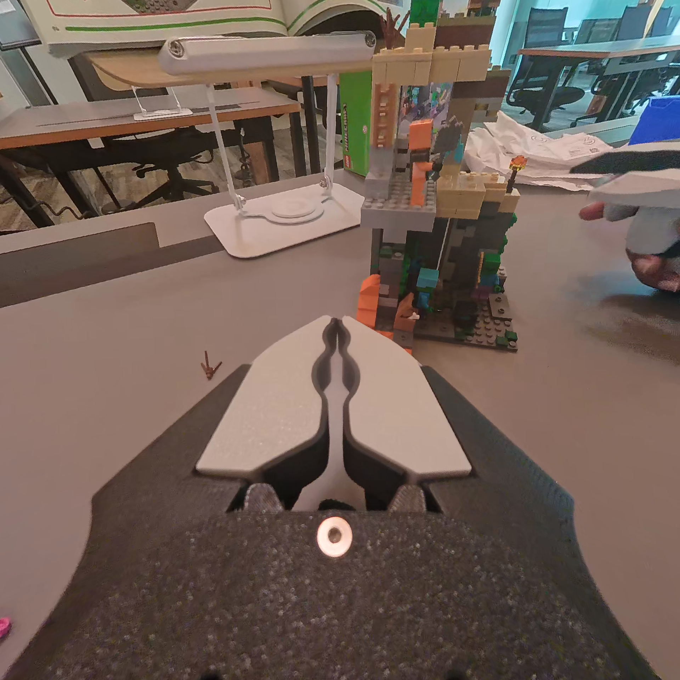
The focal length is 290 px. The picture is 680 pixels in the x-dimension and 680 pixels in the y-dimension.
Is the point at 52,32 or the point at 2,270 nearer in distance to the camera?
the point at 52,32

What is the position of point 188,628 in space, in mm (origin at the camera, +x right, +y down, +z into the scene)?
(-21, 40, 39)

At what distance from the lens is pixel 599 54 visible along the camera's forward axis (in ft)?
6.590

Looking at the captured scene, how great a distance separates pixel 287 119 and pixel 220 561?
14.878 ft

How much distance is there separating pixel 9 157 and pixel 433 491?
6.649 feet

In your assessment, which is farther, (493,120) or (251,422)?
(493,120)

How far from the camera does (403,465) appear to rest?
0.065 metres

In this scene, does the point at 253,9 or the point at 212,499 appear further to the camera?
the point at 253,9

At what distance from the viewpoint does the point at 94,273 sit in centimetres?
32.1

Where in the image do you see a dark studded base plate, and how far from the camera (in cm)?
(474, 333), 23.3 cm

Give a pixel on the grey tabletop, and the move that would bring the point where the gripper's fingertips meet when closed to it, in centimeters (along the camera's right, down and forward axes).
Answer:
(147, 368), offset (-15.1, 3.1, 8.2)

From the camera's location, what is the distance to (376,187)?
7.58 inches

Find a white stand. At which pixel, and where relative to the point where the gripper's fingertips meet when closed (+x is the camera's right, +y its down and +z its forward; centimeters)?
[283,217], offset (-7.5, -15.7, 24.3)

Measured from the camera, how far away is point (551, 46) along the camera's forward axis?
97.82 inches

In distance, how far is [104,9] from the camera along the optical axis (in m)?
0.219

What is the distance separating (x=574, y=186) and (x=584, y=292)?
28.6cm

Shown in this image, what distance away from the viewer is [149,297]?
289 mm

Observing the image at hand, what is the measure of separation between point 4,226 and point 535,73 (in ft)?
14.641

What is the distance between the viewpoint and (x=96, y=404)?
8.00 inches

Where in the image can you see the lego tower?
(437, 206)

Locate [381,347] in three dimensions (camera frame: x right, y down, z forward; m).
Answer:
(0.015, 0.003, 0.104)
